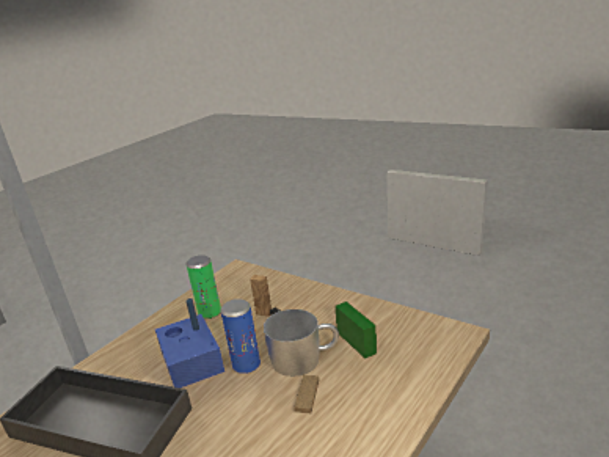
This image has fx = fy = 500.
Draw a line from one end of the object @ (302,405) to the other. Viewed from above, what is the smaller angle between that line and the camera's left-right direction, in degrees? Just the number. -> 79
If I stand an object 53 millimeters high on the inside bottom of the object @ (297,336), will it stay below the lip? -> yes
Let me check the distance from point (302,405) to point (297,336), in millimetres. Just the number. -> 174
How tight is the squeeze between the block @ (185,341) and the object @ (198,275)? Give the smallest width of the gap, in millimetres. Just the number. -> 58
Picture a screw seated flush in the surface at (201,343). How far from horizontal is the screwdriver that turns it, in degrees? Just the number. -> 89
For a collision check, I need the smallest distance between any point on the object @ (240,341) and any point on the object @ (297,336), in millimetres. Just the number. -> 16
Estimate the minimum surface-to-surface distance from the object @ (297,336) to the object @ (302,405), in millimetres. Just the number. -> 10
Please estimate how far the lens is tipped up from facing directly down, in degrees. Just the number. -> 65
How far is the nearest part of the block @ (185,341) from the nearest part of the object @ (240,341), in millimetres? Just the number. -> 15
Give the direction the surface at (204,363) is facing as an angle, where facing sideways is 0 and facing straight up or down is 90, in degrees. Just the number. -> 1
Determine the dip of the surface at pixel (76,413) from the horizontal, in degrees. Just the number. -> 0
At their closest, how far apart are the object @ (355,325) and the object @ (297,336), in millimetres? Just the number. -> 28
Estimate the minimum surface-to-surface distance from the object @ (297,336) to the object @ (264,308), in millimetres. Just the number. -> 111
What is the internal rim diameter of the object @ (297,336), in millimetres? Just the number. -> 95
